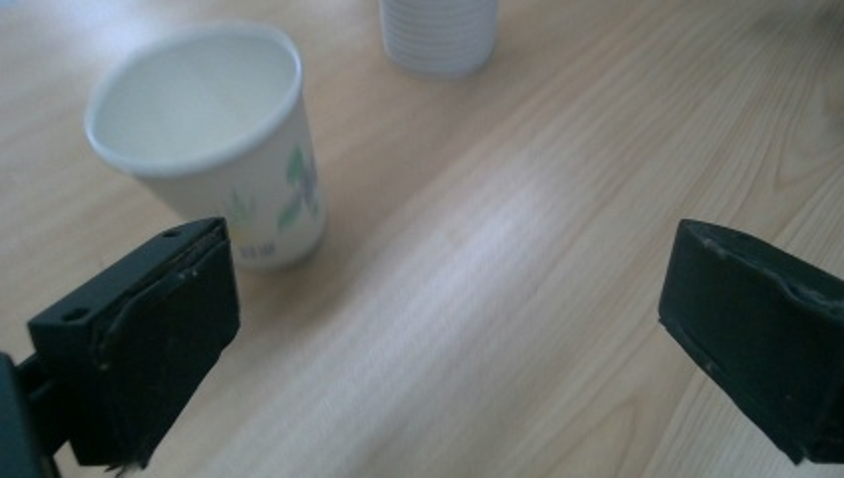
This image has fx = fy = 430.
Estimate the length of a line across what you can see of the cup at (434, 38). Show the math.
Physical size ≈ 6.9 cm
Endpoints: (383, 38), (494, 38)
Size in pixels = 494 − 383 = 111 px
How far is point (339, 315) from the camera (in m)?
0.18
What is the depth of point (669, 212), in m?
0.21
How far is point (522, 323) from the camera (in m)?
0.18
